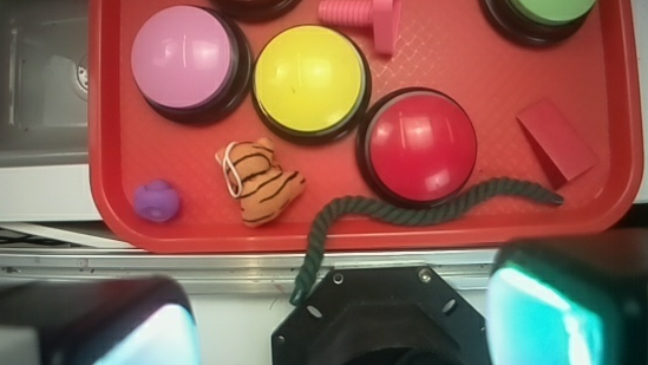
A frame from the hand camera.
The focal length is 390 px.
[request] Report the depth value at the red button @ x=421, y=143.
[reply] 25.7 centimetres
[request] What's the distance to the tray @ x=112, y=51 from the camera position?
[reply] 29.4 centimetres
[request] Can you tell whether the red button @ x=421, y=143 is broader than 10 centimetres? True or false?
[reply] false
